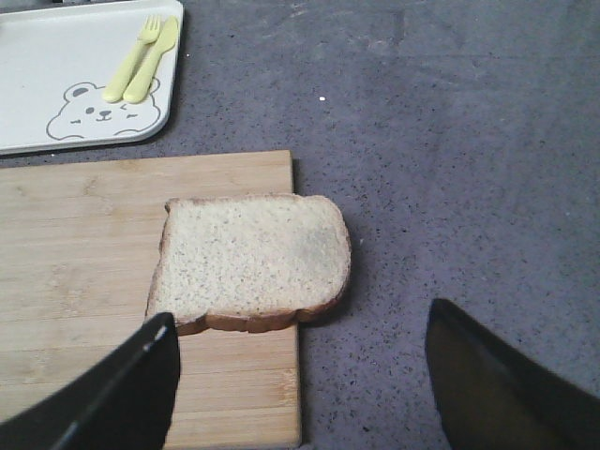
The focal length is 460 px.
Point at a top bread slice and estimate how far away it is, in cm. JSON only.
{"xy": [250, 262], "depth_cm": 32.4}
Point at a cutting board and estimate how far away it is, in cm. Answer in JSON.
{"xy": [82, 224], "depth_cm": 37.6}
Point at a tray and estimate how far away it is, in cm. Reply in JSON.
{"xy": [61, 53], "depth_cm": 55.6}
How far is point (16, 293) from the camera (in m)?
0.339
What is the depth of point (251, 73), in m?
0.516
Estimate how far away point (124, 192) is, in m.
0.394
